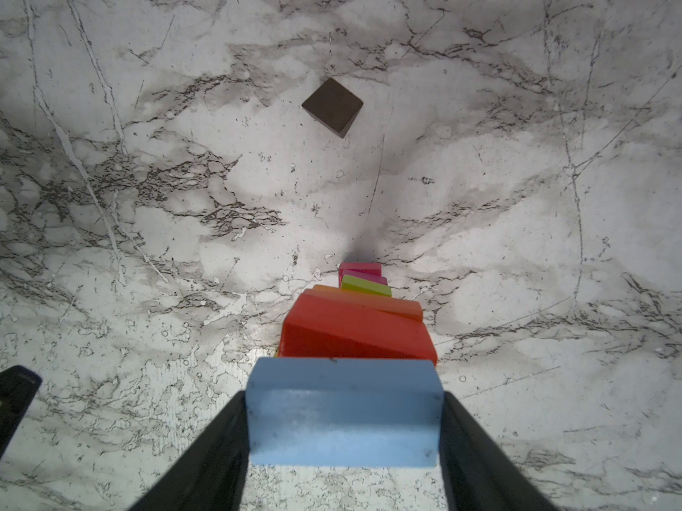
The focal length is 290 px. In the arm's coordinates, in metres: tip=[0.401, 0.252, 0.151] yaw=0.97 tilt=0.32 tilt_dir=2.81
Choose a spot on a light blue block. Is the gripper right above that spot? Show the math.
Light blue block: pixel (333, 412)
Where the gripper would land: (343, 408)
Gap right in the picture ≈ -0.002 m
Gap up in the picture ≈ 0.005 m
Picture right, in the arm's axes = (cos(yaw), sin(yaw)) = (cos(0.97), sin(0.97)) = (0.565, 0.825)
Picture up, in the arm's axes = (-sin(yaw), cos(yaw)) = (-0.825, 0.565)
Move = gap right × picture right + gap up × picture up = -0.002 × (0.565, 0.825) + 0.005 × (-0.825, 0.565) = (-0.005, 0.001) m
New position = tip + move = (0.401, 0.252) + (-0.005, 0.001) = (0.396, 0.253) m
Distance to move = √((-0.005)² + 0.001²) = 0.005 m
Lined up (within 0.02 m)? 0.005 < 0.02, so yes
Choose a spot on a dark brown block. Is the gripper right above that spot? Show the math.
Dark brown block: pixel (333, 105)
Where the gripper would land: (343, 408)
Gap right in the picture ≈ -0.016 m
Gap up in the picture ≈ 0.121 m
Picture right, in the arm's axes = (cos(yaw), sin(yaw)) = (cos(0.97), sin(0.97)) = (0.565, 0.825)
Picture up, in the arm's axes = (-sin(yaw), cos(yaw)) = (-0.825, 0.565)
Move = gap right × picture right + gap up × picture up = -0.016 × (0.565, 0.825) + 0.121 × (-0.825, 0.565) = (-0.109, 0.055) m
New position = tip + move = (0.401, 0.252) + (-0.109, 0.055) = (0.292, 0.307) m
Distance to move = √((-0.109)² + 0.055²) = 0.122 m
Lined up (within 0.02 m)? 0.122 ≥ 0.02, so no
